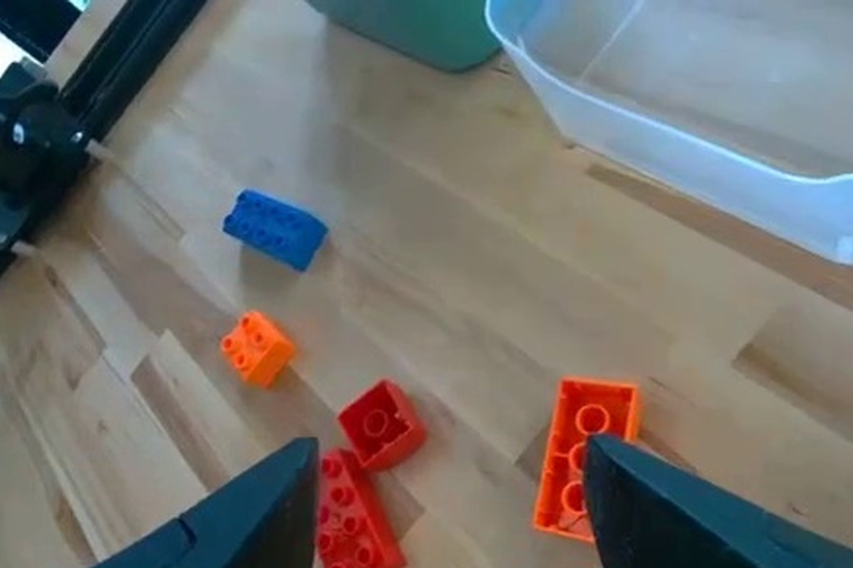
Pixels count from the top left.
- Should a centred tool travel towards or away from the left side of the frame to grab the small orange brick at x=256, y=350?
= towards
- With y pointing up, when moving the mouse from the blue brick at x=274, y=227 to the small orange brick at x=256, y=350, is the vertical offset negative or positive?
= negative
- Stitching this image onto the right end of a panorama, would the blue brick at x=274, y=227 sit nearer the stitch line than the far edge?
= yes
